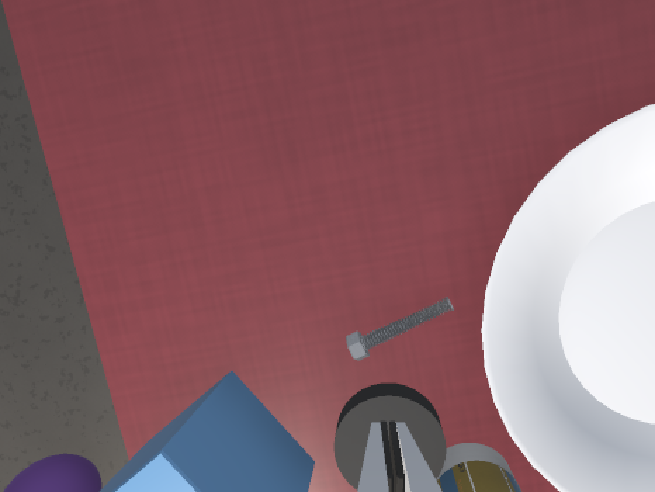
To point straight at the box at 211,465, the robot's hand shifts in its camera picture down.
Lining up the fingers on the plate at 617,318 means moving them 11.9 centimeters to the right and 2.1 centimeters up.
The ball is positioned to the gripper's left.
In this image, the box at 211,465 sits on the gripper's left.
To line the gripper up with the bolt, it should move 0.8 centimeters to the right and 1.6 centimeters up.
Projected onto the approach axis, the distance from the fingertips to the plate comes to 6.7 centimeters.
